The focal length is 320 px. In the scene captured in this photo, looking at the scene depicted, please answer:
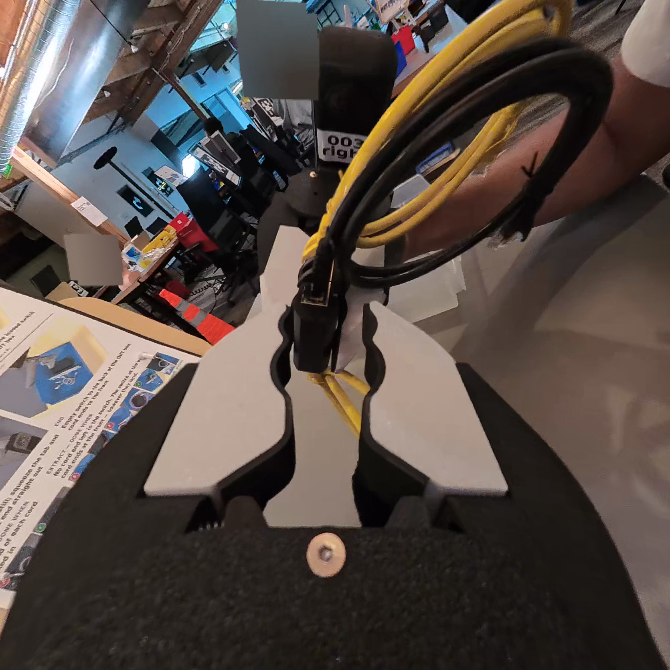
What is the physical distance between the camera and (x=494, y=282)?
400mm

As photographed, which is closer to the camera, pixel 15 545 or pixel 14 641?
pixel 14 641

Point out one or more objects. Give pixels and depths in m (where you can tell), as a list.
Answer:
- switch [313, 333]: 0.158 m
- table [613, 362]: 0.268 m
- black cord [488, 83]

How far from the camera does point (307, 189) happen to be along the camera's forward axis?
22.3 centimetres

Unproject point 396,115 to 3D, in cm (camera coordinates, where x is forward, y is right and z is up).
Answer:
(10.1, 1.9, 6.9)

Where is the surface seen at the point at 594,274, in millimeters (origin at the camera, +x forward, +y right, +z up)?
(326, 260, 62)

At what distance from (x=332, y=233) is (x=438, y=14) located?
2159mm

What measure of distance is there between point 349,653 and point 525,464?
0.155ft

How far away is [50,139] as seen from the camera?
4.513 m

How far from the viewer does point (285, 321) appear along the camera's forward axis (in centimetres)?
11.4

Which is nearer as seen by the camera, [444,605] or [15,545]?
[444,605]

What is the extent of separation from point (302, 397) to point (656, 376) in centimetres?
38.8

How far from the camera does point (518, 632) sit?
43mm

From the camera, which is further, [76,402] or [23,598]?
[76,402]

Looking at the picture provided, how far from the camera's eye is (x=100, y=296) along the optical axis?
3.549m

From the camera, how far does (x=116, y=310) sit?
0.453m

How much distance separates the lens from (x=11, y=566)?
0.939 feet

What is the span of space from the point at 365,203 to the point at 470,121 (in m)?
0.037
